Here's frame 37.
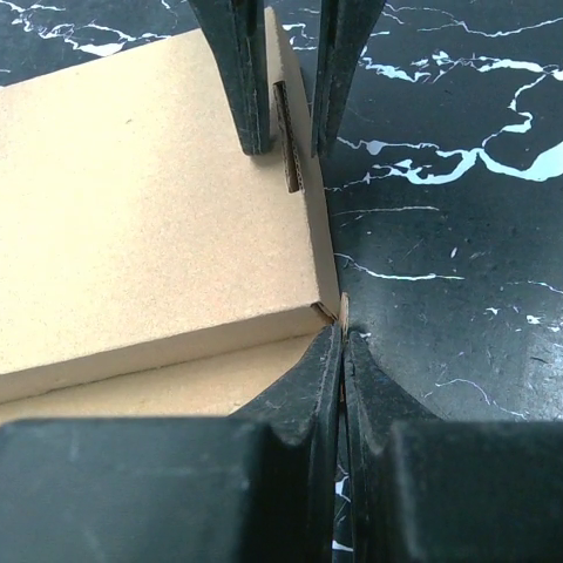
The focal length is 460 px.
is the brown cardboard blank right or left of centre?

left

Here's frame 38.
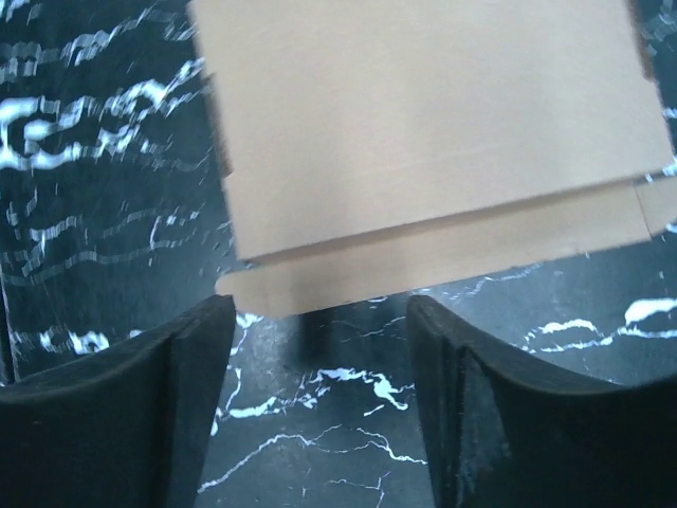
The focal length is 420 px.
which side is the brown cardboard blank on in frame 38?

right

